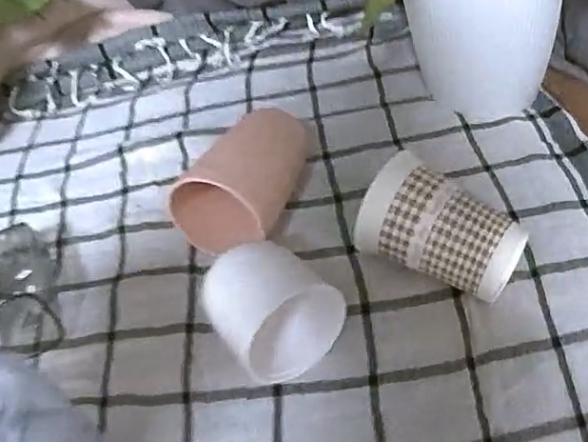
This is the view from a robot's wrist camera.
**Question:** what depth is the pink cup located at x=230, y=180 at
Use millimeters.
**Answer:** Looks like 371 millimeters.

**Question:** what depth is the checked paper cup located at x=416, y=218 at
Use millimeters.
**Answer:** Looks like 338 millimeters.

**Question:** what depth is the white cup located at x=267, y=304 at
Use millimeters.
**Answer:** Looks like 308 millimeters.

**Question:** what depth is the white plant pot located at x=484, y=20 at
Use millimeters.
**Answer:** Looks like 384 millimeters.

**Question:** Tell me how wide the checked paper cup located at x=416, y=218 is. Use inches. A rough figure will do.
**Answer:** I'd say 2 inches.

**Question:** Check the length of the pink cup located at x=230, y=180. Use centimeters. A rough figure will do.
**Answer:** Maybe 12 centimeters.

